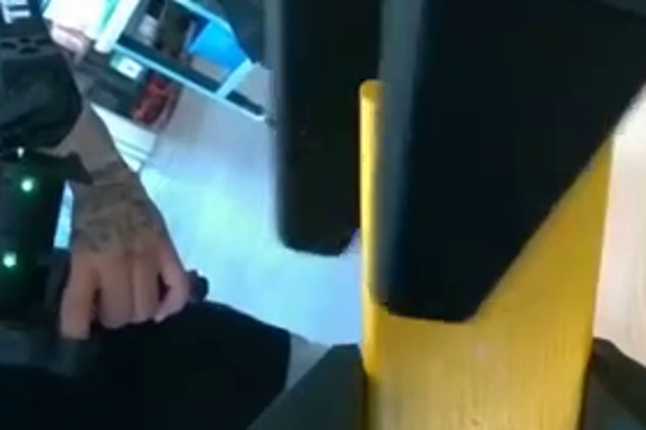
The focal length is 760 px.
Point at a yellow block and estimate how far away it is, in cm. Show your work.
Pixel: (477, 382)
Edge pixels: (366, 327), (588, 352)
Apparent size = sqrt((588 - 366)**2 + (352 - 327)**2) = 223 px
Real size ~ 2.8 cm
Distance from the camera = focal length * real size / apparent size = 760 * 2.8 / 223 = 9.5 cm
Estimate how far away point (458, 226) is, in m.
0.08
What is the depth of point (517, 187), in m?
0.07
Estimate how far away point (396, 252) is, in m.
0.08
